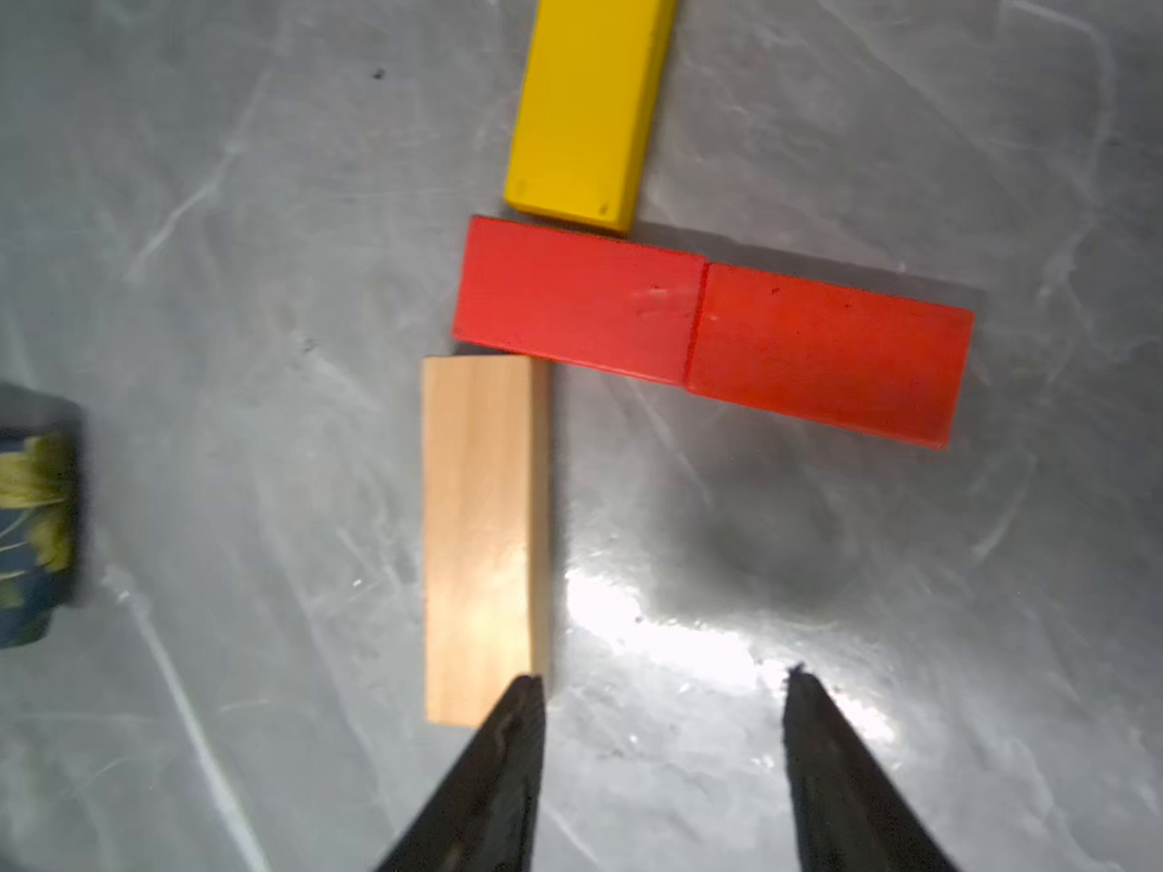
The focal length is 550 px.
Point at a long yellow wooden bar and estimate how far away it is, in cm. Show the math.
Position in the image: (594, 61)
Opposite edges: (529, 52), (661, 77)
Span in the image = √((661 − 529)² + (77 − 52)²) = 134 px
Physical span ≈ 3.2 cm
Depth = focal length × physical span / span in the image = 550 × 3.2 / 134 = 13.1 cm
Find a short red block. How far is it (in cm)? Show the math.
Position in the image: (577, 297)
Opposite edges: (462, 274), (695, 322)
Span in the image = √((695 − 462)² + (322 − 274)²) = 238 px
Physical span ≈ 5.8 cm
Depth = focal length × physical span / span in the image = 550 × 5.8 / 238 = 13.4 cm
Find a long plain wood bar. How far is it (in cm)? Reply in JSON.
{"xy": [484, 533], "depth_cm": 13.8}
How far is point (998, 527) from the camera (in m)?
0.133
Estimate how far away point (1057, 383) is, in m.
0.130
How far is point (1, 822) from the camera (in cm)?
18.1
